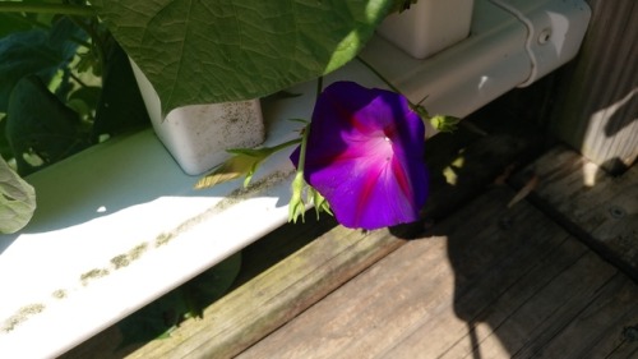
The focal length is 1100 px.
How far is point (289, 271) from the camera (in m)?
0.564
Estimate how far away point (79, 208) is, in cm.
49.5
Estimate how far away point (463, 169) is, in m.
0.601
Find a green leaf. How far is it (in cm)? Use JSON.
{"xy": [180, 304], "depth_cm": 54.9}
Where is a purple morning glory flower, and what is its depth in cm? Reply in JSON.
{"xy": [366, 156], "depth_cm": 48.4}
